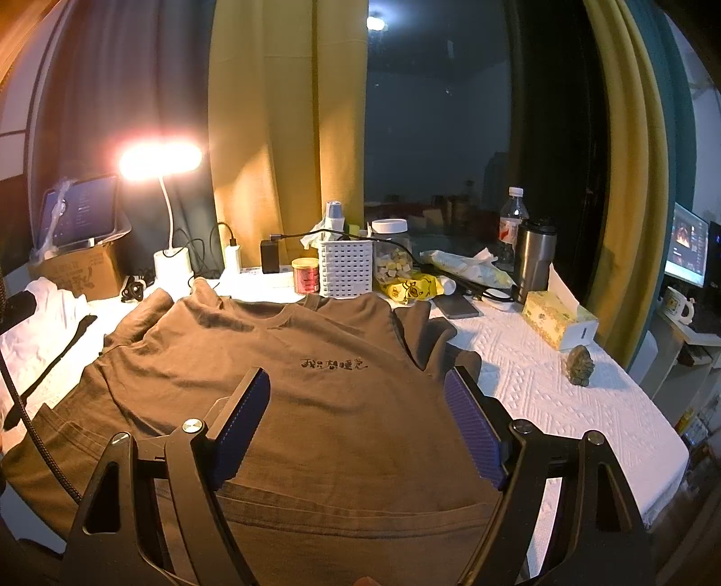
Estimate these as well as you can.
The range offset of the point at (472, 292) beyond the point at (265, 380) is 409 mm.
The difference in camera distance, the point at (394, 413) minus the point at (277, 442), is 38 mm.
distance from the point at (277, 442) to the point at (265, 380) is roughly 166 mm
Taking depth into account, the point at (394, 413) and the point at (247, 245) are 475 mm apart.
The additional distance from the camera to the point at (204, 171), beyond the point at (276, 65), is 84 mm.
Measured from the camera, the point at (247, 245) is 573 mm away.
